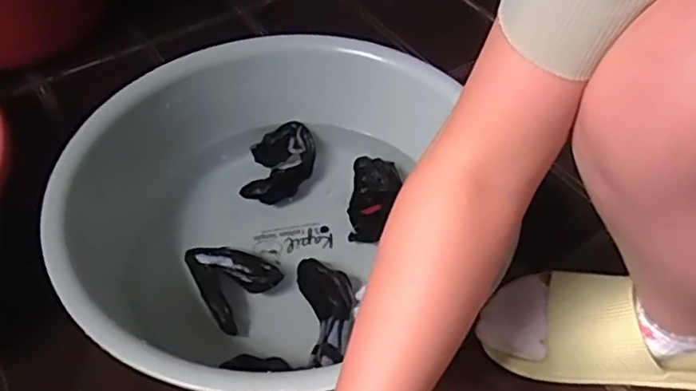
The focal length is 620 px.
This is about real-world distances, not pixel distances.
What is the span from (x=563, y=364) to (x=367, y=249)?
0.204 metres

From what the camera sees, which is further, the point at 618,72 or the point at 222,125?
the point at 222,125

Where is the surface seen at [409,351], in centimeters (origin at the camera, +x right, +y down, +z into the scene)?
(3.2, 8.1, 32.2)

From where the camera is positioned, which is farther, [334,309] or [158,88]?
[158,88]

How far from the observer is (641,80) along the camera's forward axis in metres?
0.245

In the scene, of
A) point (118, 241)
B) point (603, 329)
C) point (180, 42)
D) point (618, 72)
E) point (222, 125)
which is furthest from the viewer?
point (180, 42)

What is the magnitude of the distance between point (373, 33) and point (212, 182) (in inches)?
17.47

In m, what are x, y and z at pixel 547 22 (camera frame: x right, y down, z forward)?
(0.088, -0.076, 0.270)

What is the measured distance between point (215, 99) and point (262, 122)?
2.54 inches

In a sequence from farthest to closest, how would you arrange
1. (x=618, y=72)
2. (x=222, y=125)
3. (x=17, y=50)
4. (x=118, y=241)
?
(x=17, y=50)
(x=222, y=125)
(x=118, y=241)
(x=618, y=72)

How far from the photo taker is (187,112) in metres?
0.635

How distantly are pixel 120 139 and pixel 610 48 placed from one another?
0.453m

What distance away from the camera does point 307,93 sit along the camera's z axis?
696mm

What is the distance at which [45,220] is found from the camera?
0.475 meters

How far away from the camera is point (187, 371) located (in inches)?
16.00

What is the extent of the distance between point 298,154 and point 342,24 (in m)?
0.390

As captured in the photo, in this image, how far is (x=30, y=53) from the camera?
3.596 feet

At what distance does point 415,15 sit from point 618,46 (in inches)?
29.99

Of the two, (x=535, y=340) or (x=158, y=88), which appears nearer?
(x=535, y=340)

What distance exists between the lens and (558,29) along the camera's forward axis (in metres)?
0.269

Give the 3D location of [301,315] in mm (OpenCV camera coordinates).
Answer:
(-43, 110, 565)

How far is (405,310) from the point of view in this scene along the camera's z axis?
1.064ft

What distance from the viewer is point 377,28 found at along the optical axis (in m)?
0.987
